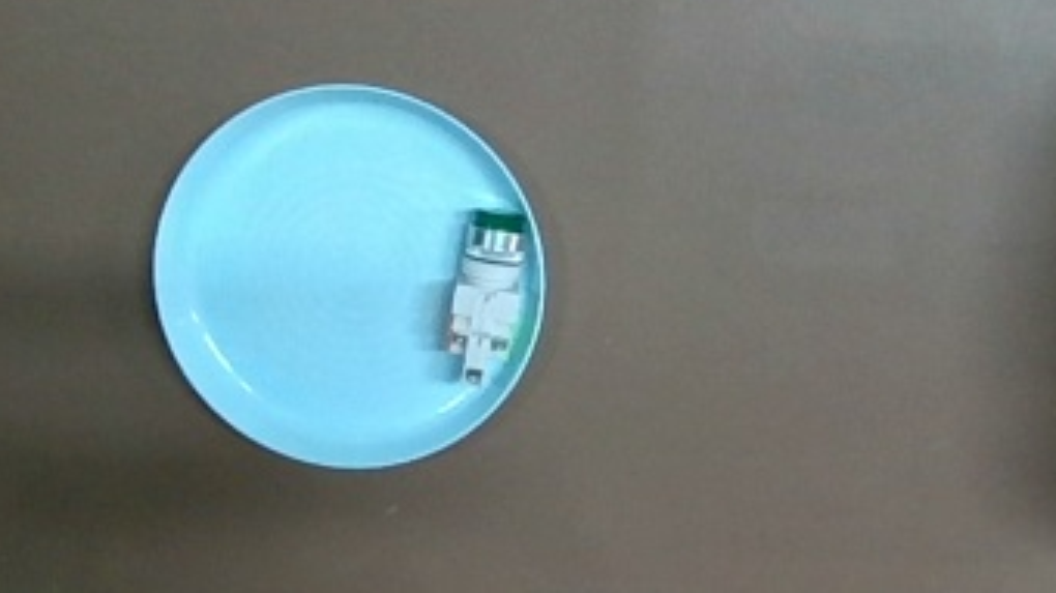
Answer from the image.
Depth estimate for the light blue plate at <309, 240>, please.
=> Approx. 58.1 centimeters.
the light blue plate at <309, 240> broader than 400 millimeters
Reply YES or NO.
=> NO.
